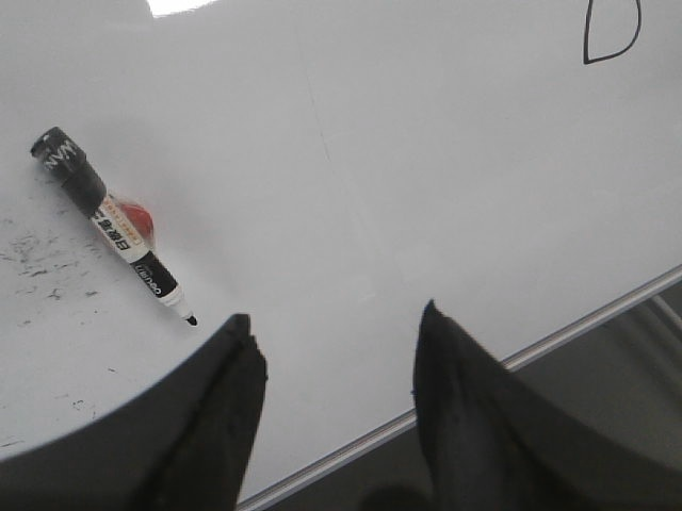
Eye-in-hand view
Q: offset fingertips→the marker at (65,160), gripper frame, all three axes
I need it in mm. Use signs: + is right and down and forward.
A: (-137, -13, 169)
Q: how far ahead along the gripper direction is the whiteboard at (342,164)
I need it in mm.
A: 245
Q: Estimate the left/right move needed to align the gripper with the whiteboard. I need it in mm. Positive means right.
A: 4
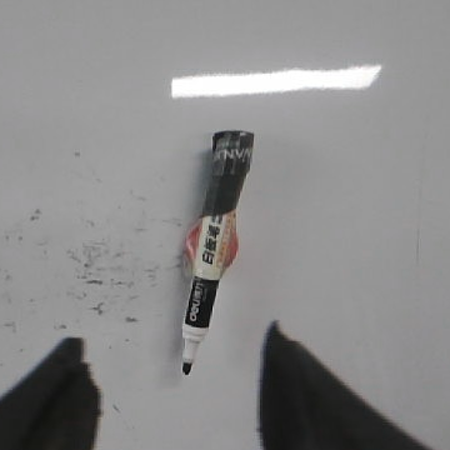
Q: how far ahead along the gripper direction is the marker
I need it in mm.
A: 206
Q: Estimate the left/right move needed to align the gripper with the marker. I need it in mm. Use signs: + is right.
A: 18
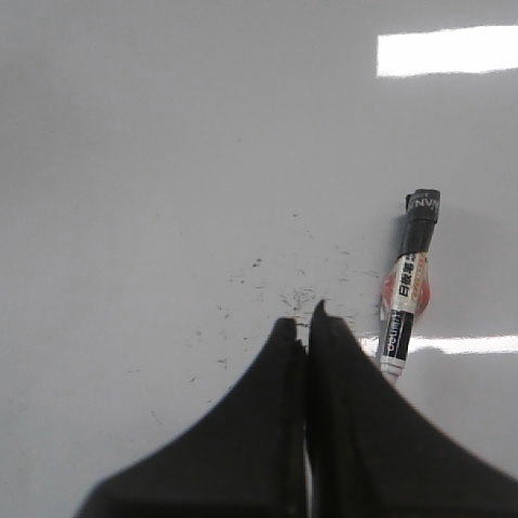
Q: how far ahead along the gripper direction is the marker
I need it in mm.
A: 191
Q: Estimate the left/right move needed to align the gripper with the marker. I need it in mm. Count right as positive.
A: 59
